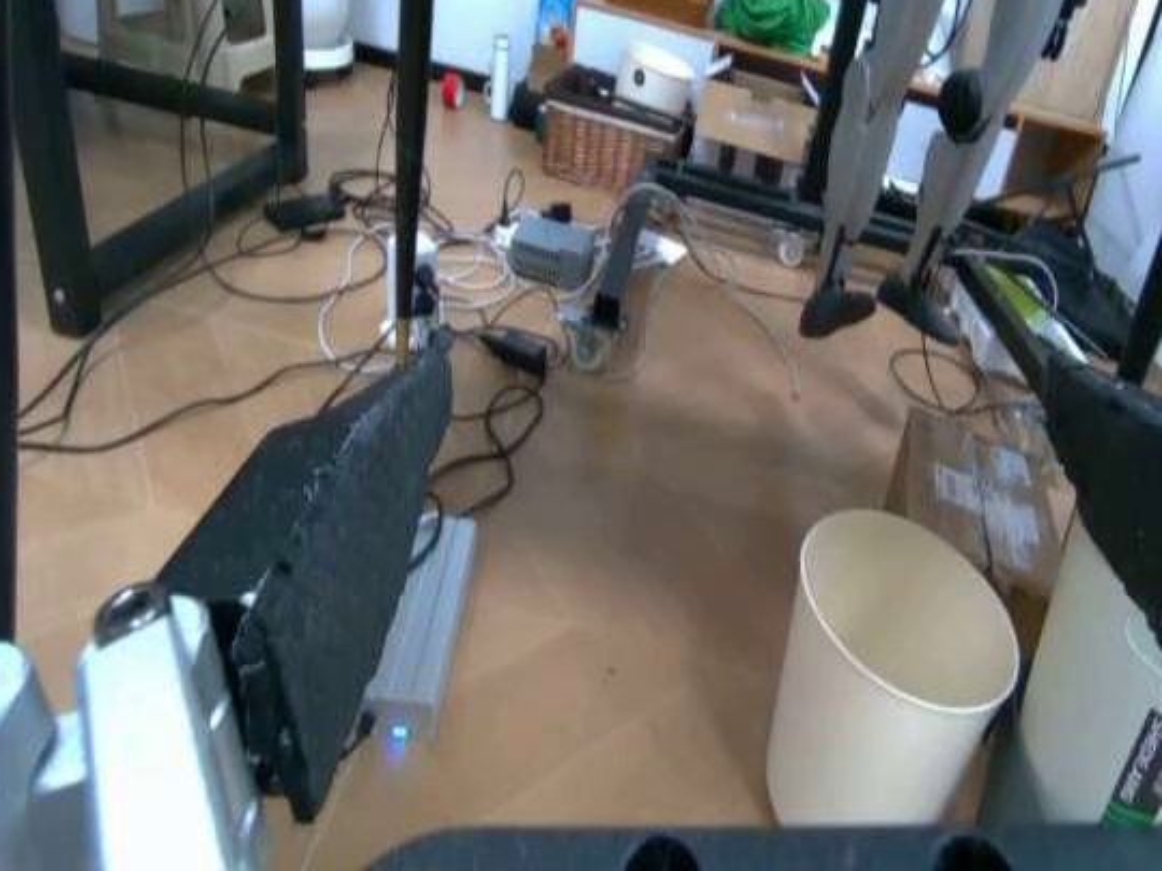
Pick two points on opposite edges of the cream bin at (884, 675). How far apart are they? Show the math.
Actual size ≈ 21.9 cm
Opposite edges: (785, 659), (1008, 696)
Size in the image = √((1008 - 785)² + (696 - 659)²) = 226 px
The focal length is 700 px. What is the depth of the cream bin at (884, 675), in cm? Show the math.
Distance from the camera = focal length × actual size / size in the image = 700 × 21.9 / 226 = 67.8 cm
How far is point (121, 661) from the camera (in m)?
0.063
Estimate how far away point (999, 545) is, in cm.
90.1
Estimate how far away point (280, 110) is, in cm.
173.2
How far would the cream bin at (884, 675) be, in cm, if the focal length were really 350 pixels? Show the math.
Distance from the camera = focal length × actual size / size in the image = 350 × 21.9 / 226 = 33.9 cm
